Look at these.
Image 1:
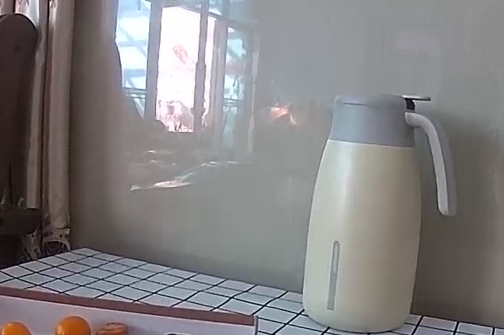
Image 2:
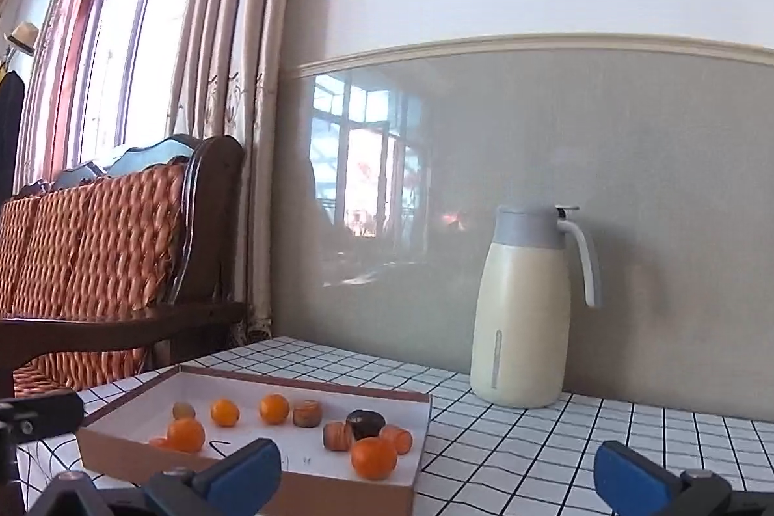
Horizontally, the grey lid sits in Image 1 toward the right.
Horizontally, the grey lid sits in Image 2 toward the right.
